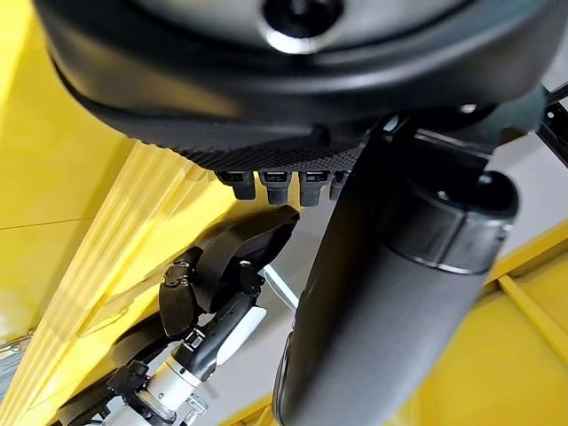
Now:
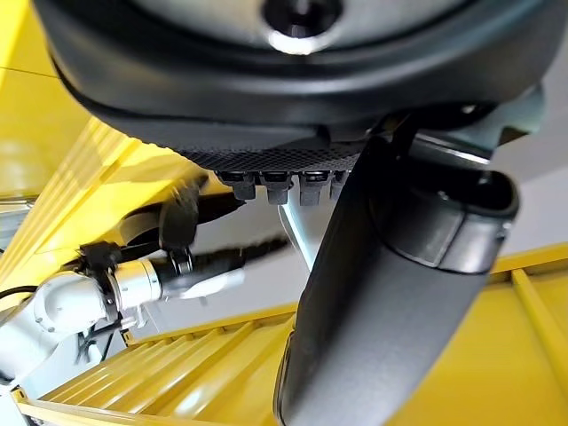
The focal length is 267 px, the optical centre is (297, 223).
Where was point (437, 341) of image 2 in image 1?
on the gripper
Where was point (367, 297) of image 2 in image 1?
on the gripper
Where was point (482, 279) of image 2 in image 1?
on the gripper
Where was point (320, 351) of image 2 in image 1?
on the gripper
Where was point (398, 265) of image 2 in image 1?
on the gripper
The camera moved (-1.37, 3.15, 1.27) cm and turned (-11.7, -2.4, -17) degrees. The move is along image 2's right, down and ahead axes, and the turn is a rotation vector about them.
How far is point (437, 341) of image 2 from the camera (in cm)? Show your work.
Same point in image 1: it moves with the camera, so can't triangulate
Depth ≈ 6.2 cm
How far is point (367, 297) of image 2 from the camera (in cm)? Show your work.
Same point in image 1: it moves with the camera, so can't triangulate
Depth ≈ 6.1 cm
